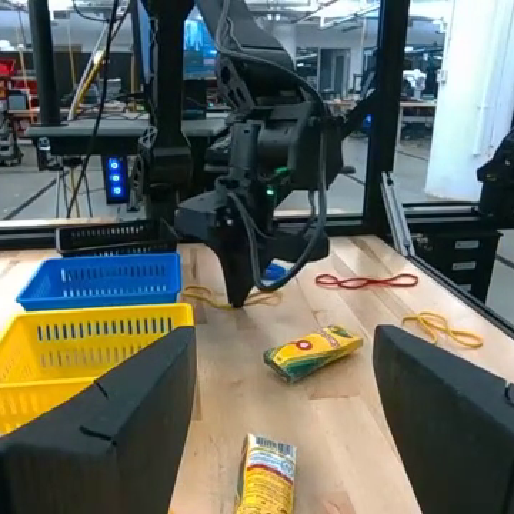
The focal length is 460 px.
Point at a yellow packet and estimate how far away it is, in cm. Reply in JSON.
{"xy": [269, 456], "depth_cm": 28.7}
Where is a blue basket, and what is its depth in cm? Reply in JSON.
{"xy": [76, 283], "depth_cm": 53.1}
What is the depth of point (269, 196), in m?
0.467
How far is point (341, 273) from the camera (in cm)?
63.1
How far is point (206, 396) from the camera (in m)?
0.381
